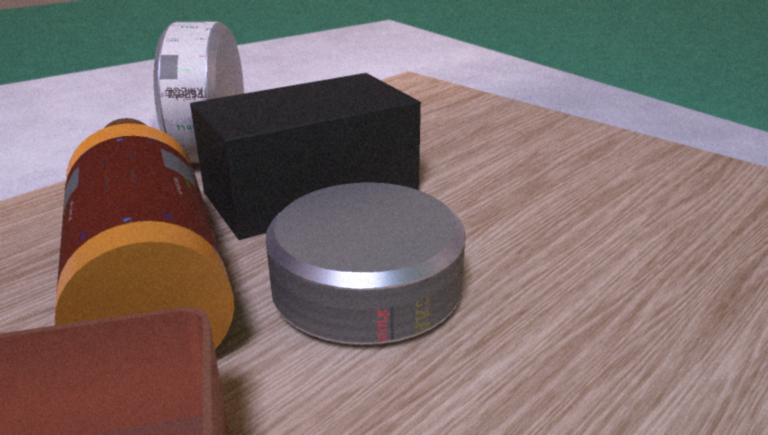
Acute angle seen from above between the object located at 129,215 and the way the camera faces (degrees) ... 21 deg
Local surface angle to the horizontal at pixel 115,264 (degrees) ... 90 deg
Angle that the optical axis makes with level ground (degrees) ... 29 deg
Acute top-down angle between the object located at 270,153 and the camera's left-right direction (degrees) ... 30 deg
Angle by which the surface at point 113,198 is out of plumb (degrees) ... 80 deg
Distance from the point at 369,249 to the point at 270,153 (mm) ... 91 mm
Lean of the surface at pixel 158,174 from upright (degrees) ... 65 deg
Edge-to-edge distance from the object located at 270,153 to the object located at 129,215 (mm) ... 11 mm
